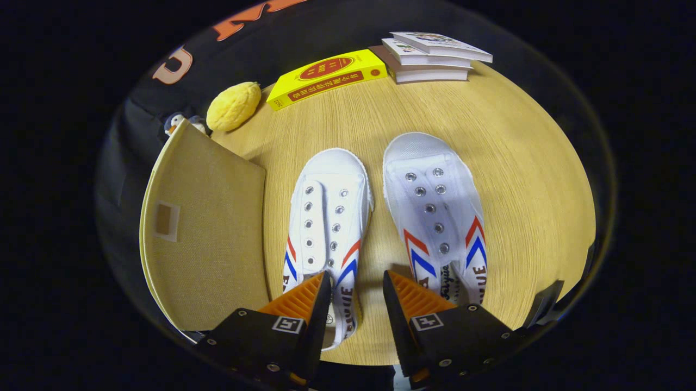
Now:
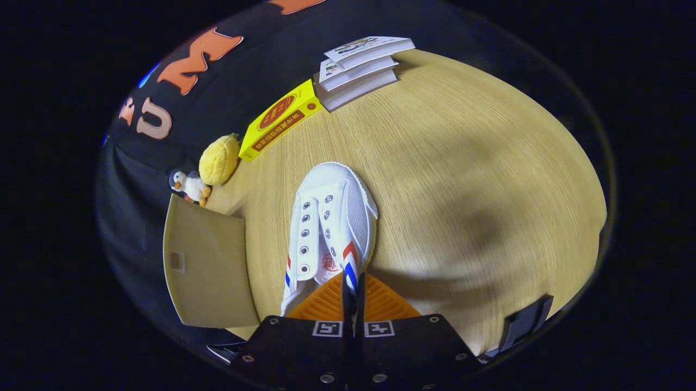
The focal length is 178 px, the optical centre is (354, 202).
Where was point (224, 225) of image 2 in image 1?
[242, 172]
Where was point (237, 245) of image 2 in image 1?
[253, 205]
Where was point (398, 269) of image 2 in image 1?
hidden
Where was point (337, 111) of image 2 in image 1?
[407, 85]
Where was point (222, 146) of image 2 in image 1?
[245, 89]
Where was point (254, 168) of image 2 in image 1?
[283, 117]
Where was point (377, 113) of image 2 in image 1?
[454, 102]
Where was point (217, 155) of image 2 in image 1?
[238, 97]
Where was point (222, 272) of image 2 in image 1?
[231, 240]
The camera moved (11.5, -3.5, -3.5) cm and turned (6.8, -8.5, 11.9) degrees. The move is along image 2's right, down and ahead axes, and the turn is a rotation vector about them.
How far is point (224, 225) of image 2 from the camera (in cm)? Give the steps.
In image 1: (242, 172)
Lens distortion: too large to triangulate
Estimated depth ~ 26.3 cm
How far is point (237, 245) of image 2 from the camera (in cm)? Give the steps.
In image 1: (253, 205)
Lens distortion: too large to triangulate
Estimated depth ~ 26.9 cm
